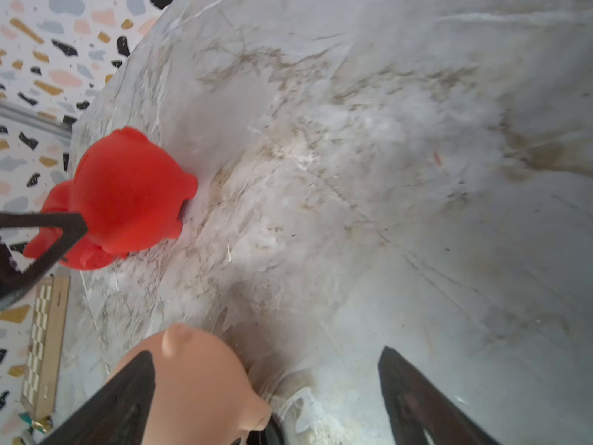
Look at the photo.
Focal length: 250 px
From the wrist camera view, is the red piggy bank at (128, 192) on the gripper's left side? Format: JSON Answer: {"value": true}
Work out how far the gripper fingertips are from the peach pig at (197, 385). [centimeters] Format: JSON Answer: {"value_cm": 8.1}
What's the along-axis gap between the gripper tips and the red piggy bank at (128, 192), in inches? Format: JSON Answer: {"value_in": 5.9}
